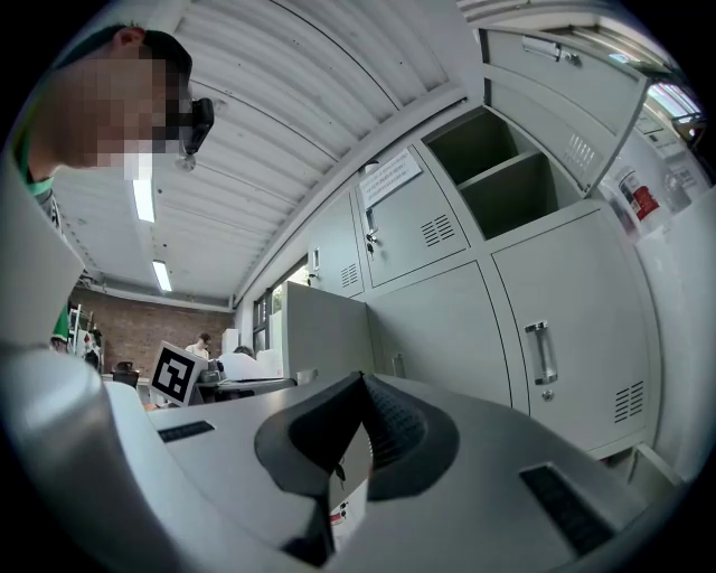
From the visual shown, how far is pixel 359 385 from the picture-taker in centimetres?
9.9

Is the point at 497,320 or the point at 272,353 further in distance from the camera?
the point at 272,353

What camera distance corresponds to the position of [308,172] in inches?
58.15

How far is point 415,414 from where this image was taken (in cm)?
6.0

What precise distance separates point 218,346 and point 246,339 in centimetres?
107.2

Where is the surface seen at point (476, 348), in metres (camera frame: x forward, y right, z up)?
(0.272, 0.210, -0.109)

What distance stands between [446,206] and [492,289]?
0.710 feet

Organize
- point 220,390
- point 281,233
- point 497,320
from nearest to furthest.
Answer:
point 220,390 → point 497,320 → point 281,233

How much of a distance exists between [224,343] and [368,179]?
14.414 feet

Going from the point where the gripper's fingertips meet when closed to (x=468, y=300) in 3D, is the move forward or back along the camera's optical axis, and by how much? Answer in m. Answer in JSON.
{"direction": "forward", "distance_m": 0.192}

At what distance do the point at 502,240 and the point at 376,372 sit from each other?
41.2cm

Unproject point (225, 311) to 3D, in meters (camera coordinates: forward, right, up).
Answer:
(3.765, -3.660, -0.579)

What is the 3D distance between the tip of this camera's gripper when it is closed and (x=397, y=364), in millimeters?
304

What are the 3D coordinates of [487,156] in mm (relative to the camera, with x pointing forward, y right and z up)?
(449, 467, 504)

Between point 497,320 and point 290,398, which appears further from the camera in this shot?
point 497,320

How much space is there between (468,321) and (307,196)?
1985mm

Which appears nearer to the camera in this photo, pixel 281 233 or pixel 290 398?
pixel 290 398

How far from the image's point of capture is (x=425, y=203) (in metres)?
0.391

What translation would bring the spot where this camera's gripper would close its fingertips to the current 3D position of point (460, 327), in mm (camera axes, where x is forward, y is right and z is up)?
(193, 196, -20)

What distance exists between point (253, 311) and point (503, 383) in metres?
4.451

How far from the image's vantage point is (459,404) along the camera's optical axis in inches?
2.40

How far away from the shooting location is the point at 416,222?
1.319 ft

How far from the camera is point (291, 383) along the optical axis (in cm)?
20.6

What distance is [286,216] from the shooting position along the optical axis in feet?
6.462

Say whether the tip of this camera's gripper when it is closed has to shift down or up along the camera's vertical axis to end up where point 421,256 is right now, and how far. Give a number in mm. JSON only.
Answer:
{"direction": "up", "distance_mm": 130}

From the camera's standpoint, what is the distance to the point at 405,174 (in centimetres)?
44.5

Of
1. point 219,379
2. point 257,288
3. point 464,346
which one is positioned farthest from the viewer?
point 257,288
